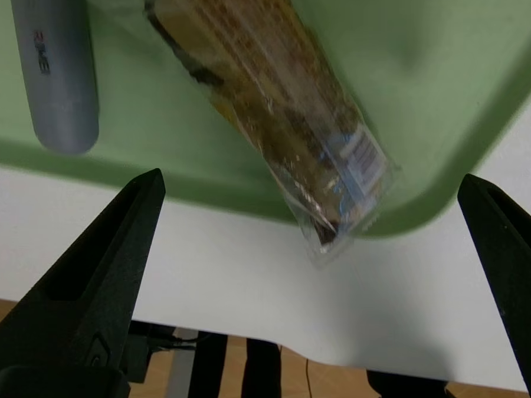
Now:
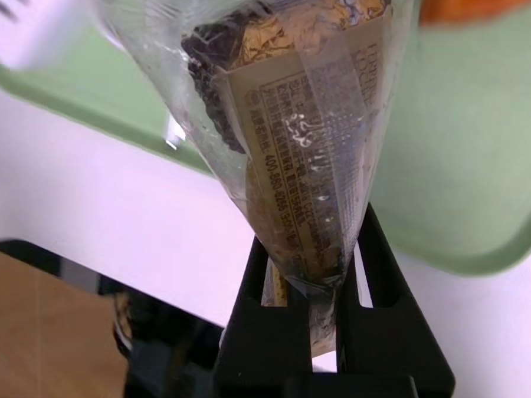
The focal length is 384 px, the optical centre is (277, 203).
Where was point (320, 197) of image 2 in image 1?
moved
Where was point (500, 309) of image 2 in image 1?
[419, 260]
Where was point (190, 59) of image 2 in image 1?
moved
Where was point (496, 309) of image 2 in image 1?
[416, 260]
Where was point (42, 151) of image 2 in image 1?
out of view
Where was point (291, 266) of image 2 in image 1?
on the gripper
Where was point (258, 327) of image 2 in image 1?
on the gripper
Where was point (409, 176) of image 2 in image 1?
hidden
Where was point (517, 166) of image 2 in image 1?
[426, 101]
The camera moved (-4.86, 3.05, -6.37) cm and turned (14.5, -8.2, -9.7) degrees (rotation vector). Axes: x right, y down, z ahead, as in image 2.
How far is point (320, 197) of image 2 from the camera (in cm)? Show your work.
Match in image 1: it moved, so can't triangulate
Depth by eye ≈ 6.8 cm
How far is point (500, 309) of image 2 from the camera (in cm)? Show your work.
Match in image 1: (419, 260)
Lens distortion: small
With the camera's turn undone = (419, 260) rotated by (-14.5, 8.2, 9.7) degrees = (478, 406)
Parallax in y = 406 - 309 = 97 px
Pixels from centre = 406 - 203 = 203 px
Depth = (focal length × move down - pixels from centre × move ahead) / parallax = (384 × 3.05 - 203 × (-6.37)) / 97 = (1171.2 - (-1293.11)) / 97 = 2464.31 / 97 = 25.4 cm
